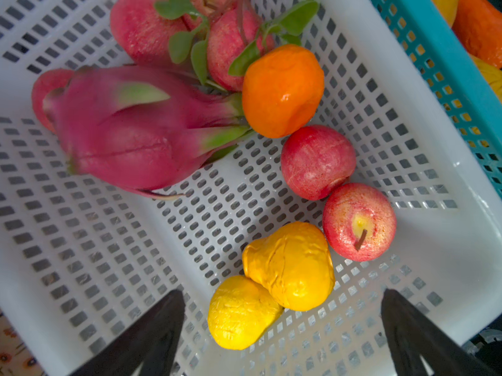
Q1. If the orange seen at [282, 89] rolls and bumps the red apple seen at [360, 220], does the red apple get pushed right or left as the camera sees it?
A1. right

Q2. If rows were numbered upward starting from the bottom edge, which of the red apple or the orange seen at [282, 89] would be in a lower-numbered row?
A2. the red apple

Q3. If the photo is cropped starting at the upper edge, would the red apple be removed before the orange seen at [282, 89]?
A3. no

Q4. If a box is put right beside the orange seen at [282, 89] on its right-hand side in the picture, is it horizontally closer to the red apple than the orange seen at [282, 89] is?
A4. yes

